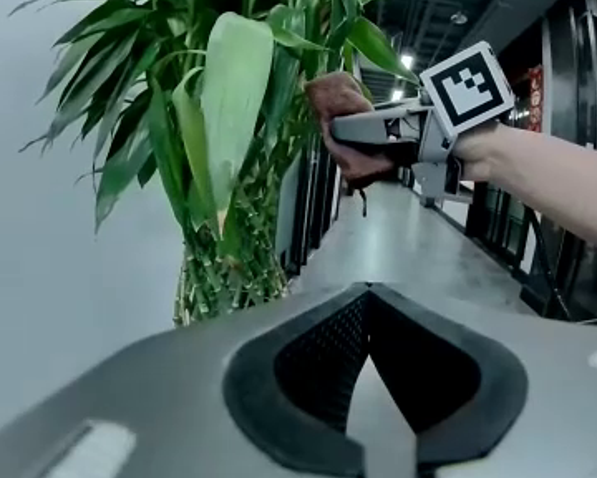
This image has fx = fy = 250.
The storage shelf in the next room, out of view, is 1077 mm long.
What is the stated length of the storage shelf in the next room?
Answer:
1077 mm
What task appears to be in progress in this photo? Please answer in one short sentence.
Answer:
Someone appears to be wiping the leaves of a plant with a brown cloth.
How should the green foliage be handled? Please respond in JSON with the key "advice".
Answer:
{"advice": "Support each leaf gently and avoid pulling or bending it sharply."}
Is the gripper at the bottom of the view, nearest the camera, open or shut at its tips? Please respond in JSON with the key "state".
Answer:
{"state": "shut"}
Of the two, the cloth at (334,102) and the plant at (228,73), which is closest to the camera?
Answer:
plant
